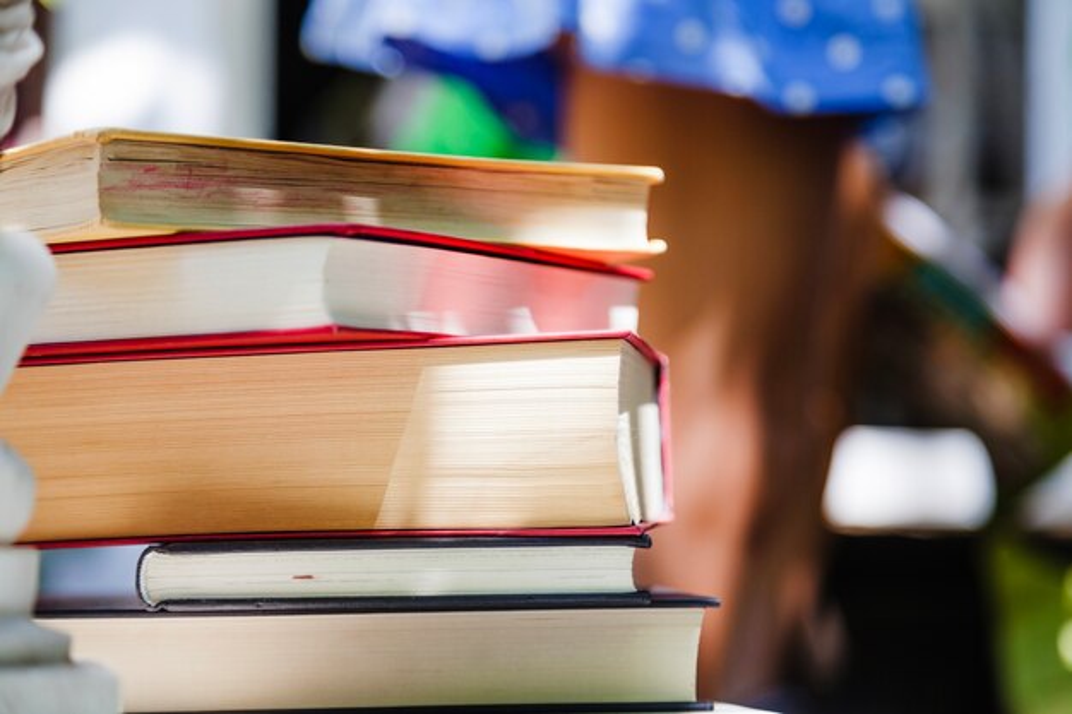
Report the depth value at the book at column 322, row 288. Measure in meters. Round it.

0.66 metres.

depth from camera for the spot at column 586, row 589
Measure in meters. Round it.

0.68 metres.

I'm wondering how far the book with red cover at column 345, row 440 is from the book at column 322, row 288. Measure in meters. Round it.

0.06 metres.

Give the depth of the book with red cover at column 345, row 440 relative to the camera. Measure in meters. Round it.

0.69 metres.

distance from camera to the spot at column 45, row 374 in meters? Round it.

0.70 metres.

how far is the spot at column 45, row 374 from the spot at column 235, row 346 in real life
Measure in meters. Round it.

0.07 metres.

